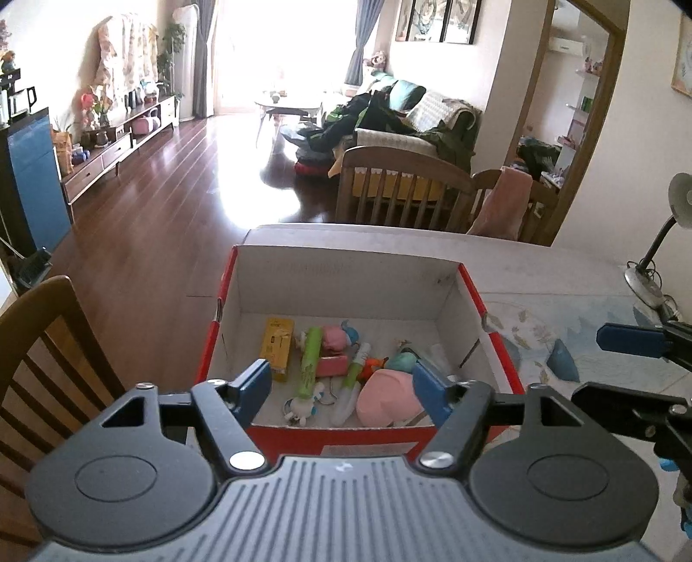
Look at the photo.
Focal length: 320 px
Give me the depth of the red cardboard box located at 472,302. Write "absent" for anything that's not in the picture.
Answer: 361 millimetres
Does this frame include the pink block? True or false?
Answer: True
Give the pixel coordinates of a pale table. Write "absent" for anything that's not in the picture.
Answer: 562,268
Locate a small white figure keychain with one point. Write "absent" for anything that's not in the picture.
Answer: 302,404
